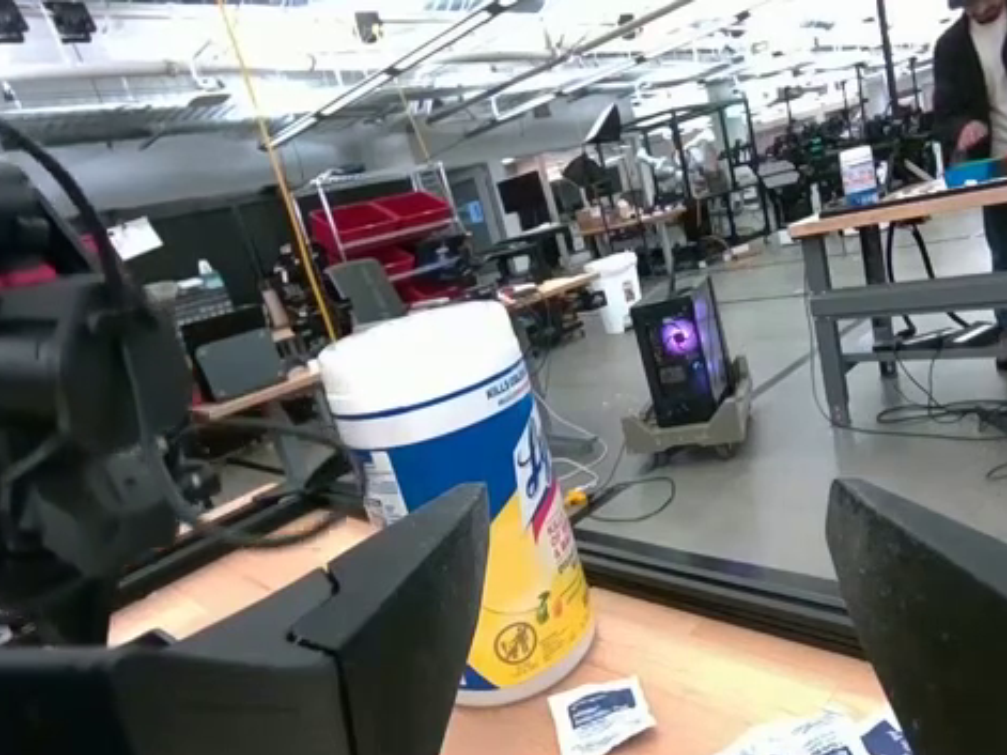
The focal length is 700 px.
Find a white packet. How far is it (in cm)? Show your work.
Location: (601, 715)
Edges: (555, 733), (645, 706)
Apparent size = √((645 − 555)² + (733 − 706)²) = 94 px
Real size ≈ 5.0 cm
Depth = focal length × real size ÷ apparent size = 700 × 5.0 ÷ 94 = 37.2 cm
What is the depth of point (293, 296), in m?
3.322
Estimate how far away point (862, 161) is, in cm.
222.5
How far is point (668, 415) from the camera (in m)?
2.763
